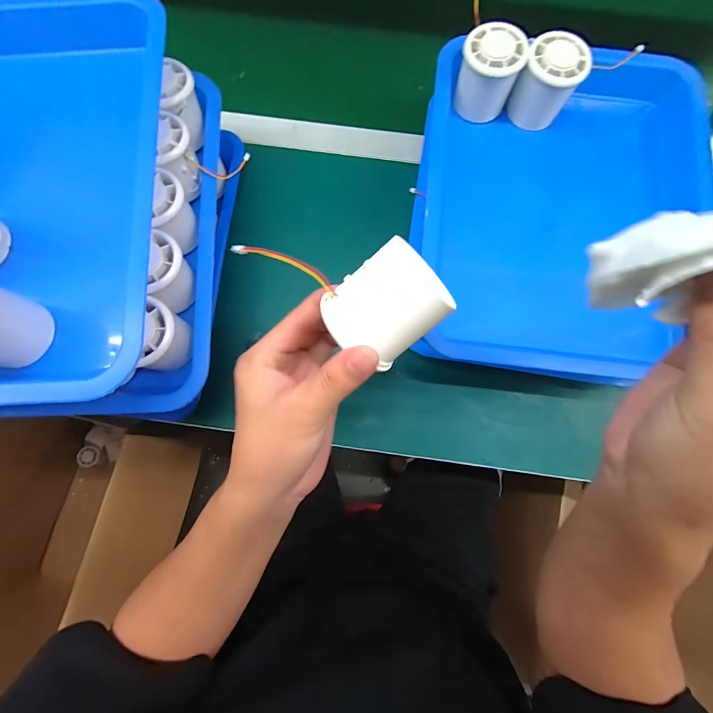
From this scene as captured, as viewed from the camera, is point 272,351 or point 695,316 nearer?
point 695,316

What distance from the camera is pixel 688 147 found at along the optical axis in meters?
0.34

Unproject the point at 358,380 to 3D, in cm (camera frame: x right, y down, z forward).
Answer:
(0.1, 1.2, 18.0)

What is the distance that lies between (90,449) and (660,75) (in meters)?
1.36

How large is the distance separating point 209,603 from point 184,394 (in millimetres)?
155

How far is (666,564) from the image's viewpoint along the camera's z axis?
17.0 cm

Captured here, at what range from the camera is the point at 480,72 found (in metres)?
0.32

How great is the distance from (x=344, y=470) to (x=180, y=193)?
0.93m

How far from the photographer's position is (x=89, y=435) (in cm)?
100.2

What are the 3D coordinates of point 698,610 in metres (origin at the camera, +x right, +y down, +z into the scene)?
(0.648, 0.480, 0.658)

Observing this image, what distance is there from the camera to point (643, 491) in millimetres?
164

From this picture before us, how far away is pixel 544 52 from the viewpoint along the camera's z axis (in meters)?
0.32

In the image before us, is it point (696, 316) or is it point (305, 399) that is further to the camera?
point (305, 399)

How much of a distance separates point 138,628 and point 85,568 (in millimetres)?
523

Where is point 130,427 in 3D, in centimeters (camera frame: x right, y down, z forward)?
(-43.2, 13.7, 66.4)

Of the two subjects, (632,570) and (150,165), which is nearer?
(632,570)

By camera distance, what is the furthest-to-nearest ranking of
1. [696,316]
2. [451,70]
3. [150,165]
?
[451,70], [150,165], [696,316]

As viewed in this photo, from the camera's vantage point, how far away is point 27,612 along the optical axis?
3.155ft

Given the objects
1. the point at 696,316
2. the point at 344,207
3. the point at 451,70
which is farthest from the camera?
the point at 344,207

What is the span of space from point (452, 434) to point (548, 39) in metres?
0.39

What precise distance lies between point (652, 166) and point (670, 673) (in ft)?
1.41

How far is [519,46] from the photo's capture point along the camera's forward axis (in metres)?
0.31

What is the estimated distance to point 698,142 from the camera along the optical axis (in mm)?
332
